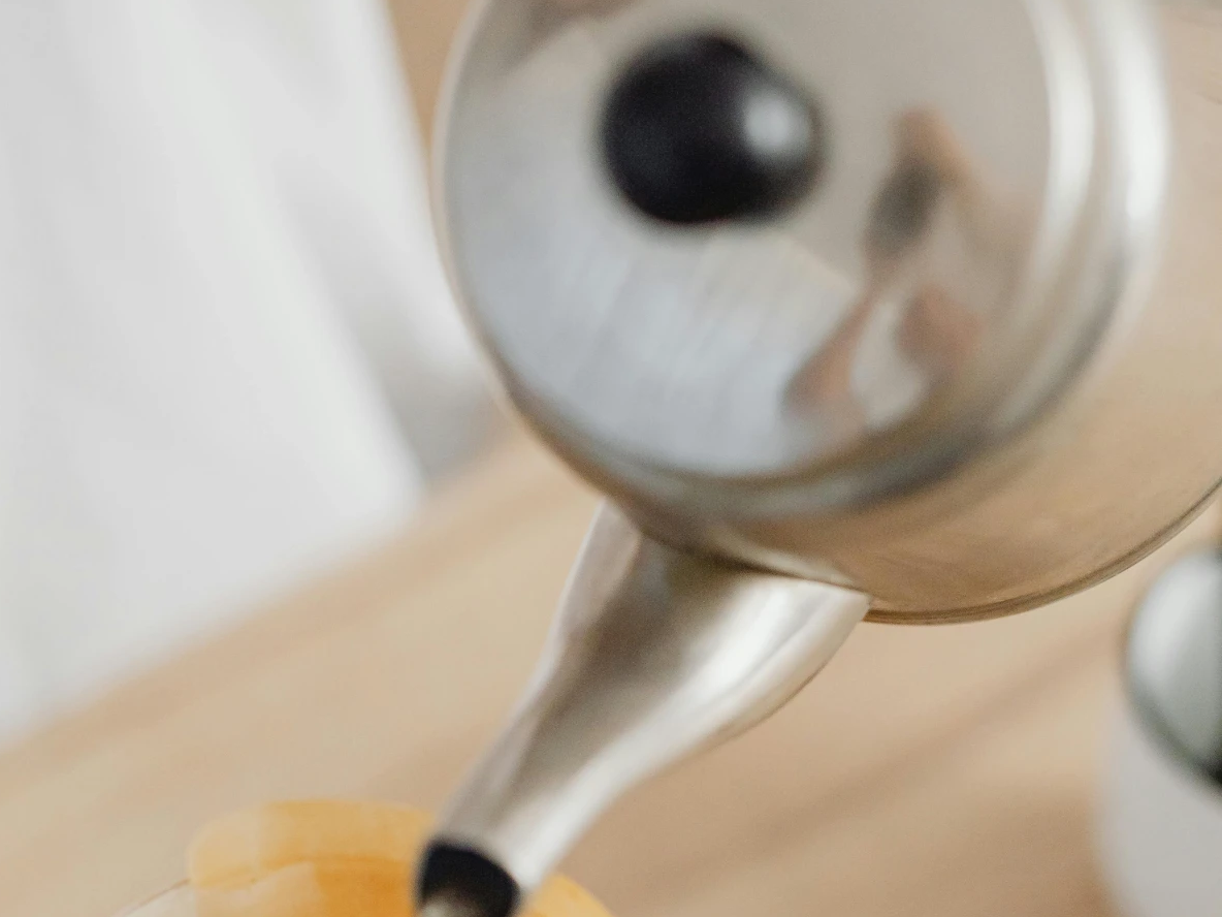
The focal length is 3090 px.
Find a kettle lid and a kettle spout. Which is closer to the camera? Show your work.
Kettle lid: at (803, 151), depth ≈ 43.1 cm
Kettle spout: at (621, 708), depth ≈ 48.0 cm
Depths: 43.1 < 48.0
Answer: kettle lid
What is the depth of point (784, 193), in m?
0.433
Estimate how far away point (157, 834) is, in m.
0.819
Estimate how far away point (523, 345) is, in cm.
45.4
